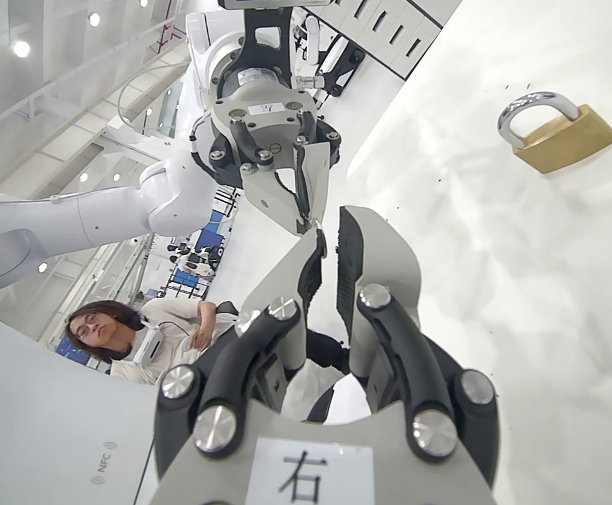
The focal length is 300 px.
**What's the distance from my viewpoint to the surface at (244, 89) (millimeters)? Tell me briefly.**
Roughly 201 mm.

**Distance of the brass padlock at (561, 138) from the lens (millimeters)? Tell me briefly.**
Around 158 mm.

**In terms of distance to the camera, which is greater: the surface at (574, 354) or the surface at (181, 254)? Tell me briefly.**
The surface at (181, 254) is the farther one.

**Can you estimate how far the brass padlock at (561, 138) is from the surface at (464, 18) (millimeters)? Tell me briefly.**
My estimate is 279 mm.

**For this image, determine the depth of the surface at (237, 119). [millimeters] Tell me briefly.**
About 184 mm.

